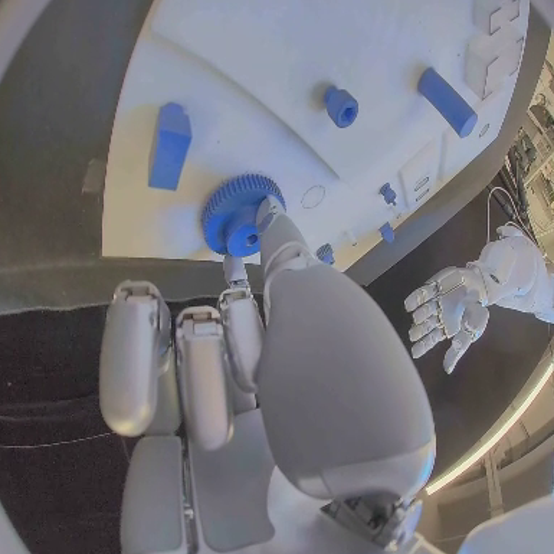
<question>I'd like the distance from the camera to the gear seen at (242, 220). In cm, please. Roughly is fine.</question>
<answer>The depth is 12 centimeters.</answer>
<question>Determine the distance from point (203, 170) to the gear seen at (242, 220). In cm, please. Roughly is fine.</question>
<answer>About 3 centimeters apart.</answer>
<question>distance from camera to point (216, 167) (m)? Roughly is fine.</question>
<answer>Roughly 0.10 meters from the viewpoint.</answer>
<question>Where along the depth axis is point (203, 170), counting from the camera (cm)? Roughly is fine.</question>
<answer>That's 10 centimeters.</answer>
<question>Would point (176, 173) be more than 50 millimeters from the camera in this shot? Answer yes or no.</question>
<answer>yes</answer>
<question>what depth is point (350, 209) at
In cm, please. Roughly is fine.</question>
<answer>Maybe 20 centimeters.</answer>
